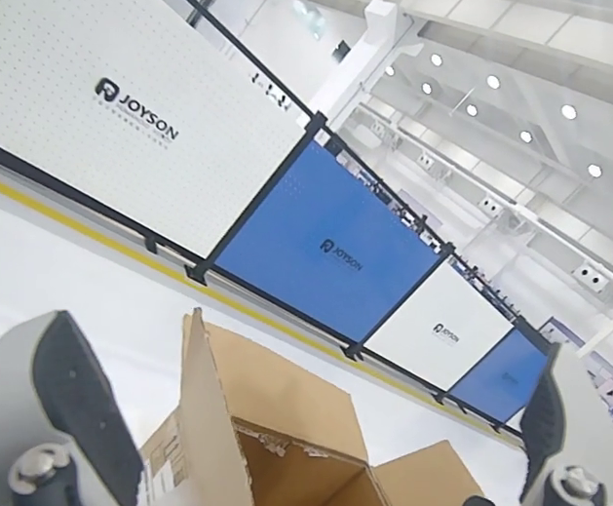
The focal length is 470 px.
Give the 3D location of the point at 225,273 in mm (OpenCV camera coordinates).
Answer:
(-506, 131, 2966)

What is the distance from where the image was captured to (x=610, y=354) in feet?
22.628

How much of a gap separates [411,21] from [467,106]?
5.891 feet

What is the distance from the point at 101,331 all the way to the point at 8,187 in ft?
3.113

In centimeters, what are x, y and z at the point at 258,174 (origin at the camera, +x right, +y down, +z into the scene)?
(-26.4, -43.6, 270.3)

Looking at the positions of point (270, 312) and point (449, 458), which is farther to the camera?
point (270, 312)

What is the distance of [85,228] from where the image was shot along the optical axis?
241.2 centimetres

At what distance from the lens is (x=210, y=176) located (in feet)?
8.586

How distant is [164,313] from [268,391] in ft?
6.074

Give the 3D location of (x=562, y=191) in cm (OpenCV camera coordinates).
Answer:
(445.9, -107.0, 819.0)

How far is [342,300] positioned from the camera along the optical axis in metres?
3.428

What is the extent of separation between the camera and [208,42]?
7.511 feet

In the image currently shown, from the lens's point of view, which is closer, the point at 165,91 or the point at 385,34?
the point at 165,91

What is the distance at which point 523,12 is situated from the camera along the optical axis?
23.515 feet

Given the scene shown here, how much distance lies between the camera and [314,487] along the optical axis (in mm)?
592

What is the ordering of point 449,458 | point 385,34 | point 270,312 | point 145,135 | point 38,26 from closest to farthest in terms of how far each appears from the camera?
1. point 449,458
2. point 38,26
3. point 145,135
4. point 270,312
5. point 385,34

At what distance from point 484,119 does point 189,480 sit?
30.876 feet

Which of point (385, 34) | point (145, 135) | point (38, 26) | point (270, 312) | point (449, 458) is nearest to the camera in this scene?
point (449, 458)

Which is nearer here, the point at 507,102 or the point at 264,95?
the point at 264,95

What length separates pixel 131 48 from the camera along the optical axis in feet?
7.204

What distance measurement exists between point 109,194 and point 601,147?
7663mm

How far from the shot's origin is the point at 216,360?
52.1cm

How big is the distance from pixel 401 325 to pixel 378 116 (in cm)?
585.2
